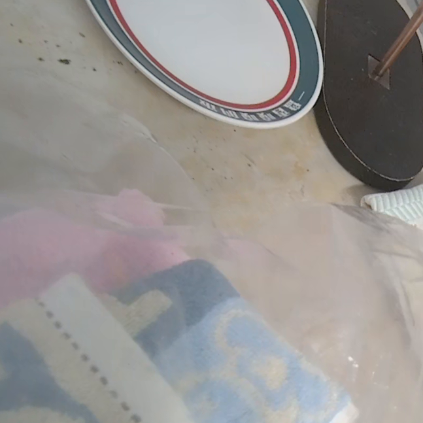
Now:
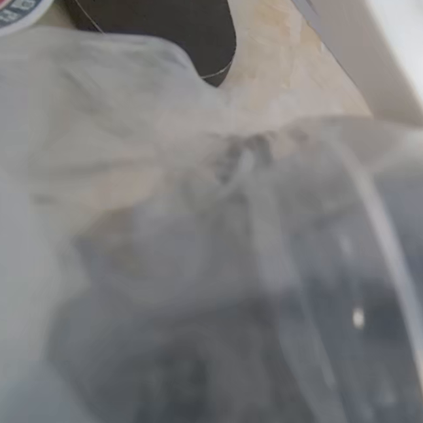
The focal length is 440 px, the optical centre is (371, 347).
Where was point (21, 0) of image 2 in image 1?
[290, 103]
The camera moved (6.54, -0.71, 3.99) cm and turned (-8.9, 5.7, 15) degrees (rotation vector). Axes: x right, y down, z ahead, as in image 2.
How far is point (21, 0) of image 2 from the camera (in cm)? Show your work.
Match in image 1: (290, 103)
Lens distortion: small, but non-square pixels can throw off triangulation
Estimated depth ~ 26.4 cm
